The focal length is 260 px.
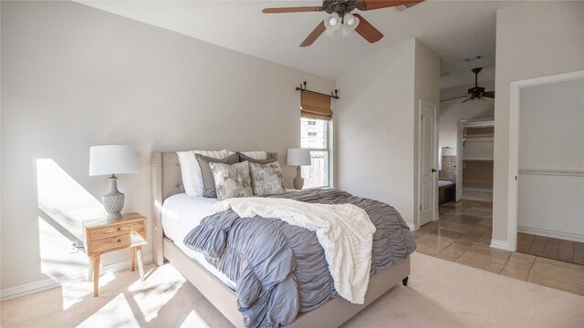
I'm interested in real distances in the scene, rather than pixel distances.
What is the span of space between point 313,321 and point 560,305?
83.1 inches

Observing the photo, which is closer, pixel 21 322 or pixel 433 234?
pixel 21 322

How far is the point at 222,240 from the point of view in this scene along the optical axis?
5.43 ft

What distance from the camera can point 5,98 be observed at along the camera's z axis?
7.18 ft

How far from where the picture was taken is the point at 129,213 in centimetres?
273

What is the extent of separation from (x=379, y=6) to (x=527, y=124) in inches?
148

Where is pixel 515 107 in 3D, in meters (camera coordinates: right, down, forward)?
(2.72, -0.70, 3.15)

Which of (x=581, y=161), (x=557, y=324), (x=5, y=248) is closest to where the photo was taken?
(x=557, y=324)

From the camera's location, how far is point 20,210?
2.27 meters

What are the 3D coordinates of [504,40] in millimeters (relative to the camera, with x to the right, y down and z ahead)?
(2660, -1551, 3236)

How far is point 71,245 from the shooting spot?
8.21ft

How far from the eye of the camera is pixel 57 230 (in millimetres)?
2438

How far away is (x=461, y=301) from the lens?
2.15m

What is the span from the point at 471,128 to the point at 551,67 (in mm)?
6070

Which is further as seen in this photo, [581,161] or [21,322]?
[581,161]

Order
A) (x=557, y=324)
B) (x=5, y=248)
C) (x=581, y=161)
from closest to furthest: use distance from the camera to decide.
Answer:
(x=557, y=324) → (x=5, y=248) → (x=581, y=161)

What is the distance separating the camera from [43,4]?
2.33 m

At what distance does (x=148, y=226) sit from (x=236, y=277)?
2003 mm

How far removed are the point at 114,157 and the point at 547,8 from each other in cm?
488

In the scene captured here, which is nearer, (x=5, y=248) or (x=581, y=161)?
(x=5, y=248)

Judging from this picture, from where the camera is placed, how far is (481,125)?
7012mm

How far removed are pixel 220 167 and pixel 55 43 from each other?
6.17 ft

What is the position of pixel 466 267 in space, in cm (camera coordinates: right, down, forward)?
(188, 112, 278)
